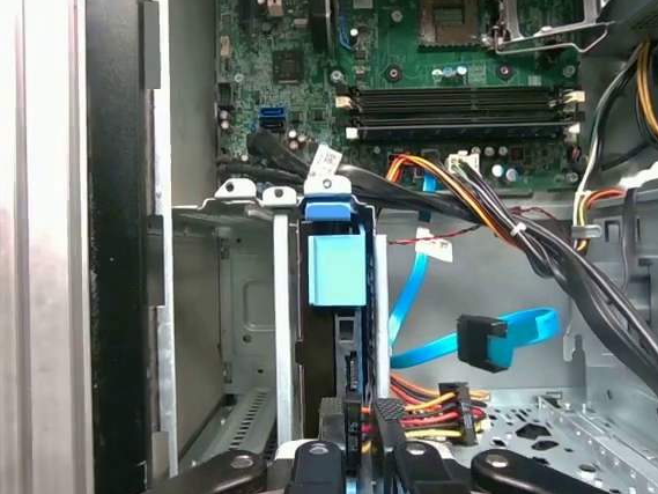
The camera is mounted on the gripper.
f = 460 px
quick q: the spot at pixel (300, 293) farther from cam than the spot at pixel (337, 71)?

no

quick q: the spot at pixel (561, 365) farther from cam than the spot at pixel (261, 424)?

yes

quick q: the spot at pixel (375, 358) farther from cam than the spot at pixel (566, 176)?

no

Give an estimate of the distance between the spot at pixel (566, 176) and the spot at pixel (261, 424). [cm] Reply in plain English.

The distance separating the spot at pixel (566, 176) and the spot at pixel (261, 424) is roughly 25.0cm.

depth of the spot at pixel (522, 79)
[cm] Reply in plain English.

The range from the camera to the spot at pixel (522, 79) is 30.7cm.

Tell me the distance between the spot at pixel (522, 79) and the spot at pixel (375, 358). [cm] Reply in plain English.

The 3D distance between the spot at pixel (522, 79) and the spot at pixel (375, 358) comes to 23.0cm.

Give the 3D distance separating the spot at pixel (337, 71) and the spot at pixel (300, 293). [cm] Reply in plain English.

The vector from the spot at pixel (337, 71) to the spot at pixel (300, 293) has a length of 19.0cm.

